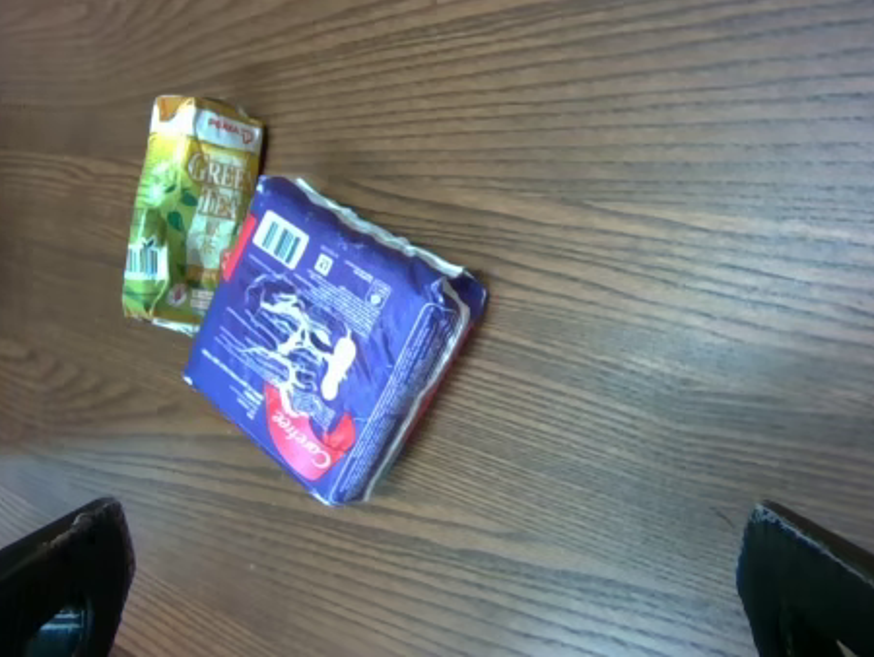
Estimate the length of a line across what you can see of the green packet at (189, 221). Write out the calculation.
Real span ≈ 13.4 cm
Opposite edges: (169, 328), (212, 102)
Apparent span = √((212 - 169)² + (328 - 102)²) = 230 px
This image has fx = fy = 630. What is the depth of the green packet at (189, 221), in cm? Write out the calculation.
Depth = focal length · real span / apparent span = 630 · 13.4 / 230 = 36.7 cm
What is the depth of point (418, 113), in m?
0.348
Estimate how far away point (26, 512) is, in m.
0.513
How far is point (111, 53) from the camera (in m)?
0.484
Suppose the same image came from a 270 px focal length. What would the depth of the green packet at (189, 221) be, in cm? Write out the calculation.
Depth = focal length · real span / apparent span = 270 · 13.4 / 230 = 15.7 cm
